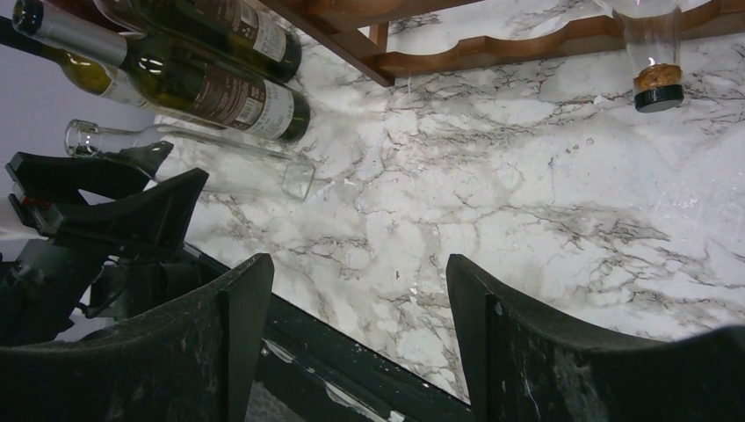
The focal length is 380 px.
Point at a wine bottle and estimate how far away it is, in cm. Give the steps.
Pixel: (223, 94)
Edge pixels: (147, 98), (173, 38)
Apparent size = √((173 − 147)² + (98 − 38)²) = 65 px
Physical size ≈ 6.2 cm
Depth = focal length × physical size ÷ apparent size = 380 × 6.2 ÷ 65 = 36.2 cm
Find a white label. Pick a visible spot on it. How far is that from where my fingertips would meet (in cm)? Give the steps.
Where the fingertips would meet: pixel (361, 262), depth ≈ 14.9 cm
White label: pixel (270, 127), depth ≈ 46.5 cm
Forward = object depth − fingertip depth = 46.5 − 14.9 = 31.6 cm
Right of the fingertips ≈ -12.2 cm
Down from the fingertips ≈ -12.4 cm
Distance = √(forward² + right² + down²) = √(31.6² + (-12.2)² + (-12.4)²) = 36.1 cm
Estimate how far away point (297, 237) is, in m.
0.510
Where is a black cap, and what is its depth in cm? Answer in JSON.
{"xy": [658, 98], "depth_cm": 26.3}
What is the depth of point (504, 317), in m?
0.084
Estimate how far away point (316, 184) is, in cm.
49.9
